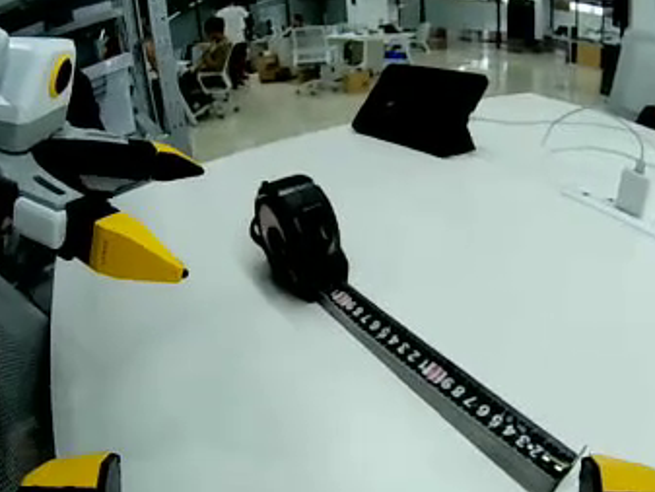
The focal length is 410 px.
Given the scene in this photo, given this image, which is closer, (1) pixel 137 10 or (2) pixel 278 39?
(1) pixel 137 10

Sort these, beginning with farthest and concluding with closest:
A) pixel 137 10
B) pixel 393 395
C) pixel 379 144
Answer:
pixel 137 10
pixel 379 144
pixel 393 395

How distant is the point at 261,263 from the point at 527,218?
10.92 inches

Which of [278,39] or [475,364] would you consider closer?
[475,364]

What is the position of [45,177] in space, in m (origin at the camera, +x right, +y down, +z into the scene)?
(-0.146, -0.036, 0.175)

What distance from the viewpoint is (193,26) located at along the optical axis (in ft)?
16.920

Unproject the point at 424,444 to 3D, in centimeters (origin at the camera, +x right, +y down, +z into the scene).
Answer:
(5.3, 11.0, 20.6)

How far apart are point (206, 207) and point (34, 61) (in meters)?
0.346

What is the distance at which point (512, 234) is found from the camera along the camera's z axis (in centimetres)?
37.6

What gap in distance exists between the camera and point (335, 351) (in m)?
0.277

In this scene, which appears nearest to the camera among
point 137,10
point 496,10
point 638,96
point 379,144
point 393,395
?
point 393,395

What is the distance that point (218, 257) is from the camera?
15.75 inches

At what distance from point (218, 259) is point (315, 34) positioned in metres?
5.060

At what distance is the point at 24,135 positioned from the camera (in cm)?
17.9

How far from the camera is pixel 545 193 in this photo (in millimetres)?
445

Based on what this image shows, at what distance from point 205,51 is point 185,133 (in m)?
3.942

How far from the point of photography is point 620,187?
0.402 meters

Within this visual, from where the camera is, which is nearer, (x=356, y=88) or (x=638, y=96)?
(x=638, y=96)

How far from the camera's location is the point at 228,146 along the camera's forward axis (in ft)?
10.087

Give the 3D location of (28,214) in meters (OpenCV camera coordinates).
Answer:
(-0.141, -0.015, 0.156)

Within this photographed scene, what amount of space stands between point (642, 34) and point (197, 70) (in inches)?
176.52

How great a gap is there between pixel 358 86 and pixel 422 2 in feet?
6.597

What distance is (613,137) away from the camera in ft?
2.074
